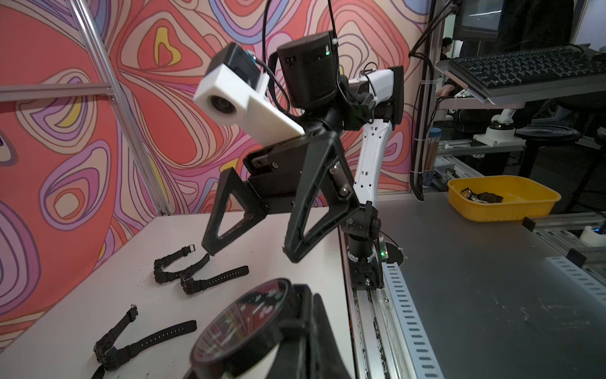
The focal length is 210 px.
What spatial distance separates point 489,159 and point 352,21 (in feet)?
3.11

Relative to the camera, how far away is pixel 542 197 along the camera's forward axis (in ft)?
1.95

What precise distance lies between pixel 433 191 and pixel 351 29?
577mm

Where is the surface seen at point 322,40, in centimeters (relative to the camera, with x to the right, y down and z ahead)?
(1.9, -14.1, 21.9)

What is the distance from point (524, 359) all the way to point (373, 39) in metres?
0.72

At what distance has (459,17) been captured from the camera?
436 mm

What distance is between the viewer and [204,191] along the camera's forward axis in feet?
2.80

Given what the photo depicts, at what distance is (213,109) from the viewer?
0.524 ft

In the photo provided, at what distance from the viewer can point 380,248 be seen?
54.2 centimetres

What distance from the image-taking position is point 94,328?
45.0cm

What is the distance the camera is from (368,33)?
0.61m

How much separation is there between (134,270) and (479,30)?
106.6 cm

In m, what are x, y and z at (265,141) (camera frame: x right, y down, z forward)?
(-0.037, -0.041, 0.205)

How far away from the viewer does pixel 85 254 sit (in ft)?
2.02

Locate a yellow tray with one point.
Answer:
[502,196]

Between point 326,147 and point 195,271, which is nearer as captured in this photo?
point 326,147

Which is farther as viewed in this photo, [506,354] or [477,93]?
[477,93]

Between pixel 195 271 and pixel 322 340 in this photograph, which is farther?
pixel 195 271
